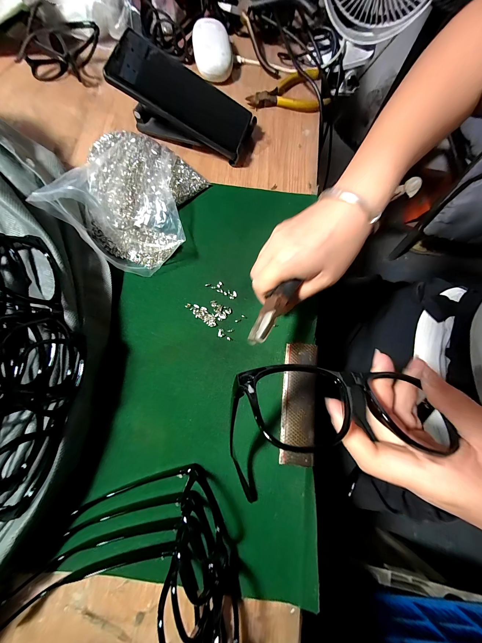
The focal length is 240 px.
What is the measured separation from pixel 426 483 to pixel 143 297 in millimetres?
283

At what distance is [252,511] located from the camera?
0.22 meters

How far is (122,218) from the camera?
0.28m

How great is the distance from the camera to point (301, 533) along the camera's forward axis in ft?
0.70

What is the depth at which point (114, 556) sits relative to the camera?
0.686 ft

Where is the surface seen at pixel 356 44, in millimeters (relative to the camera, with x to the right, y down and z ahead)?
(181, -434, 372)

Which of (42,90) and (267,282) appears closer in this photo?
(267,282)

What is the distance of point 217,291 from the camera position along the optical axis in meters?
0.28

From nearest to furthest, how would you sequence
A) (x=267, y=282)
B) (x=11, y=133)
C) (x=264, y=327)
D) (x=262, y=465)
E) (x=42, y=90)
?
(x=264, y=327)
(x=267, y=282)
(x=262, y=465)
(x=11, y=133)
(x=42, y=90)

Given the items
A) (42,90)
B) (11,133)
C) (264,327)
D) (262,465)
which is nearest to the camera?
(264,327)

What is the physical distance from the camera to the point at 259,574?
208 mm

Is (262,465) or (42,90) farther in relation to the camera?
(42,90)

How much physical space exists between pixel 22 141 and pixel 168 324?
0.851 ft

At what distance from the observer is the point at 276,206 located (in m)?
0.30

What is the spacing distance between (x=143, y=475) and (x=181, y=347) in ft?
0.42

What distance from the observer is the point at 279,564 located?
0.21 meters

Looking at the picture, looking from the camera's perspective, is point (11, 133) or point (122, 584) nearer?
point (122, 584)

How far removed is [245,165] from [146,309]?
235mm

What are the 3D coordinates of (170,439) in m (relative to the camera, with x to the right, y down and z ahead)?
(-0.070, 0.118, 0.236)

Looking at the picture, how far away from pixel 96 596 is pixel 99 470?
9.8 centimetres

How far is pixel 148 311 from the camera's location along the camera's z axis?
26.9 centimetres

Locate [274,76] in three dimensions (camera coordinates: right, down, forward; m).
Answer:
(0.051, -0.378, 0.367)

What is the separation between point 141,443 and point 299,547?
17.2cm
